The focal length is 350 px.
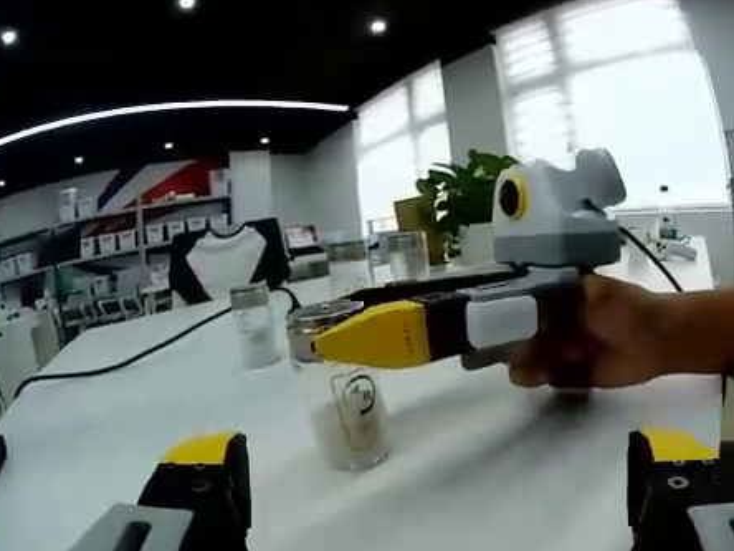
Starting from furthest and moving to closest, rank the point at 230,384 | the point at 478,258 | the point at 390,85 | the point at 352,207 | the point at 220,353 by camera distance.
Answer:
the point at 352,207
the point at 390,85
the point at 478,258
the point at 220,353
the point at 230,384

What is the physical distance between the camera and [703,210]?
1.365 meters

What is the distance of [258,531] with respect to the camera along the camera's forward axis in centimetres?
12.6

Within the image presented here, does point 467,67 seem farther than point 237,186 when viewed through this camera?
No

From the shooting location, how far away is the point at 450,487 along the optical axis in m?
0.144

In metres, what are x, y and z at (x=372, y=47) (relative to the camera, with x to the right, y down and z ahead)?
(-0.063, -2.410, 3.130)

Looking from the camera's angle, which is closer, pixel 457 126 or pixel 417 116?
pixel 457 126

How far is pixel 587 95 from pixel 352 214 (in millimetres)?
3288

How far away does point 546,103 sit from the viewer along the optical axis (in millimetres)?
2179

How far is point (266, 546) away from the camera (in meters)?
0.116

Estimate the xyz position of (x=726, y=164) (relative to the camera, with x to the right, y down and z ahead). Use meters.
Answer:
(2.112, -0.728, 1.156)

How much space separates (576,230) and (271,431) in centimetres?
23.5

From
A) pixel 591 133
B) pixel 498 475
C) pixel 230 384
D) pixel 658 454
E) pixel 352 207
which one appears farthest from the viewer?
pixel 352 207

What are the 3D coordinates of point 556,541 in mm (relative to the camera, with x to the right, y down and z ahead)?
(67, 105, 90)

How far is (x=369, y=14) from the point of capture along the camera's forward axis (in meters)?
2.516

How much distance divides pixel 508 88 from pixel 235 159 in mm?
4030

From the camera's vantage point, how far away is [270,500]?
0.150 meters

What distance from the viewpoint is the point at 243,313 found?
36.1 cm

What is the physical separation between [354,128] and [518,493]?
470.1 centimetres

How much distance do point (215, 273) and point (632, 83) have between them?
2664 mm

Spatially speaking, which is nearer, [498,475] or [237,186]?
[498,475]

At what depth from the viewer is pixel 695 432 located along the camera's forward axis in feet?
0.361

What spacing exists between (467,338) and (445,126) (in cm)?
336.1
